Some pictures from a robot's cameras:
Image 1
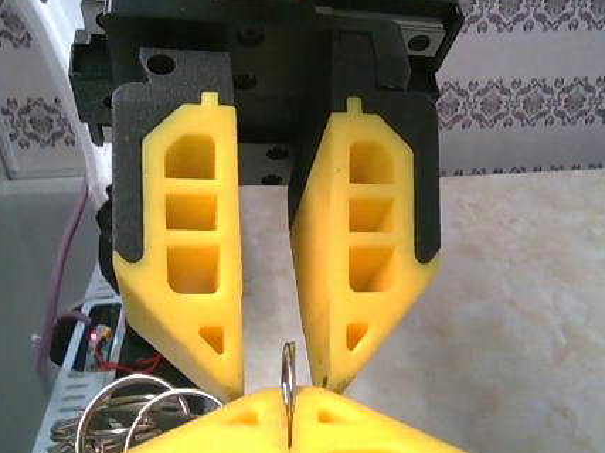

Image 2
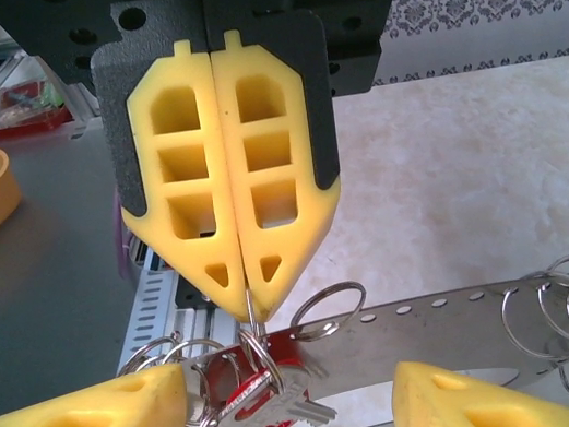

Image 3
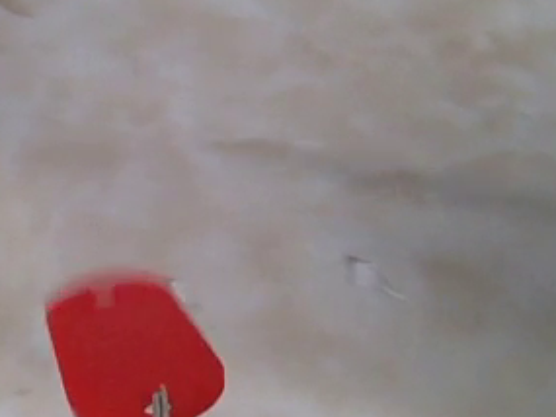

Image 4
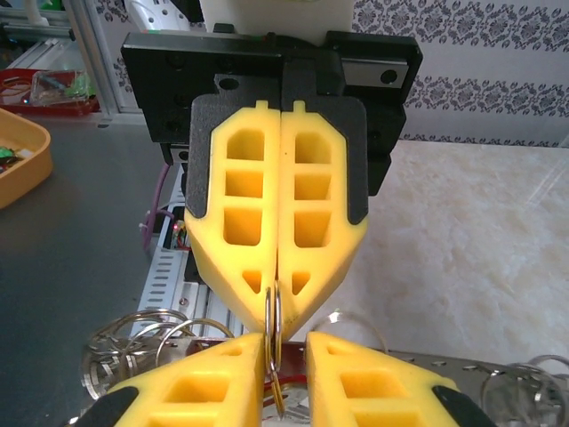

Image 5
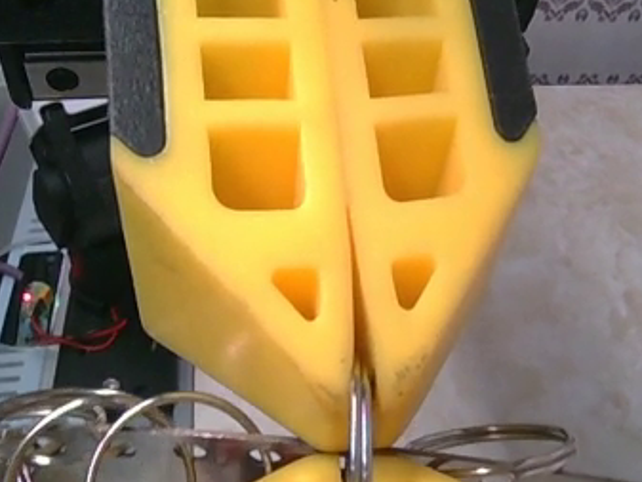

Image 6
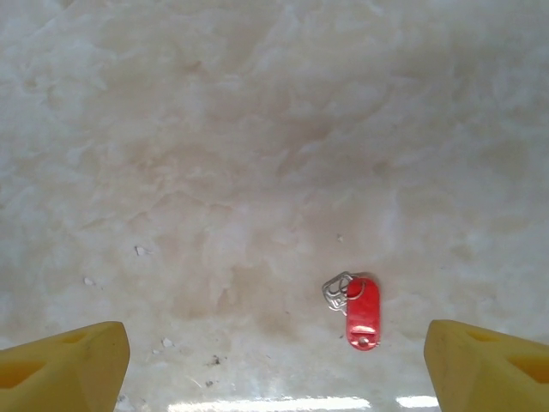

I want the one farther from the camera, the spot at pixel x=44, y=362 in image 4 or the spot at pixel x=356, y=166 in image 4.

the spot at pixel x=44, y=362 in image 4

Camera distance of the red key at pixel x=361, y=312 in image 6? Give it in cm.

~22.5 cm

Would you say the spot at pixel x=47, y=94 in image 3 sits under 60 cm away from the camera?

yep

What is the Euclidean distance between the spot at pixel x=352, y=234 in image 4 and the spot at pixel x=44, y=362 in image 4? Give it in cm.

~42.4 cm

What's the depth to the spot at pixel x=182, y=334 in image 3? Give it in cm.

~21.7 cm

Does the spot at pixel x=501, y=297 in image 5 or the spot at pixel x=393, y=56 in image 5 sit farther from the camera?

the spot at pixel x=501, y=297 in image 5

